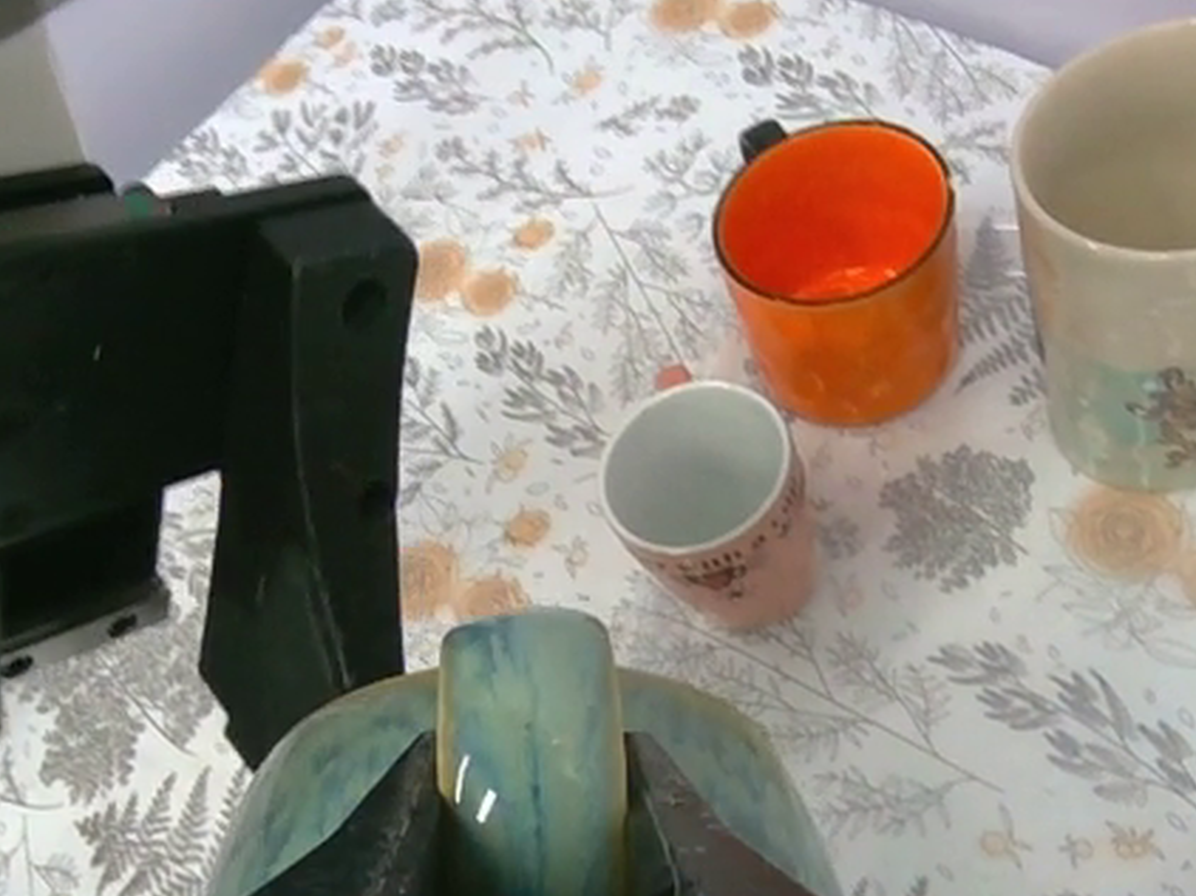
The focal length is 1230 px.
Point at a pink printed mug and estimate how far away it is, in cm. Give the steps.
Location: (704, 480)
Edges: (652, 573), (788, 437)
Span in the image = √((788 - 652)² + (573 - 437)²) = 192 px
Actual span ≈ 6.5 cm
Distance from the camera = focal length × actual span / span in the image = 1230 × 6.5 / 192 = 41.6 cm
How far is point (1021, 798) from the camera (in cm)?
42.0
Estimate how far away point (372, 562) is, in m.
0.187
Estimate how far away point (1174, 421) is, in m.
0.405
